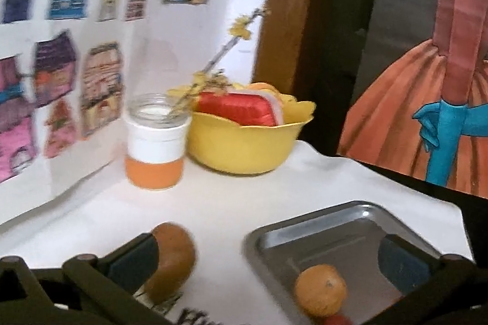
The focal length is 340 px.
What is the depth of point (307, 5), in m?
0.562
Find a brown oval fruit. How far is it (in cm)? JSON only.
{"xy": [175, 261], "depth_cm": 26.9}
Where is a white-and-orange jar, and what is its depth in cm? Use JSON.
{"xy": [157, 152], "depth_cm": 40.1}
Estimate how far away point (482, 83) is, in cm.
70.0
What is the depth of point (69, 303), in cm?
7.9
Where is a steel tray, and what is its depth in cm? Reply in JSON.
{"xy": [335, 231], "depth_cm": 41.1}
